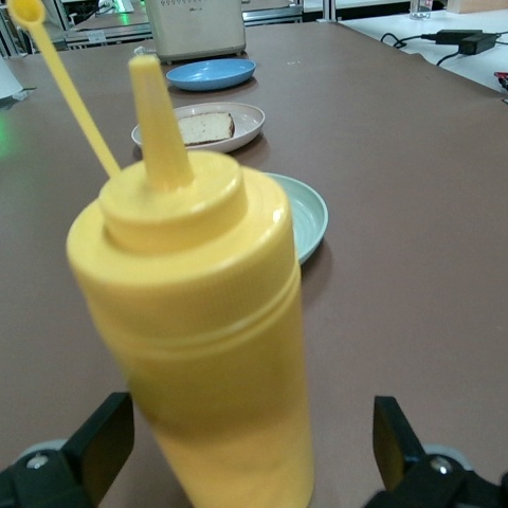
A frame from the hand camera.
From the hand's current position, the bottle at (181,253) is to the left.
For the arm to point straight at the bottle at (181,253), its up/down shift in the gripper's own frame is 0.068 m up.
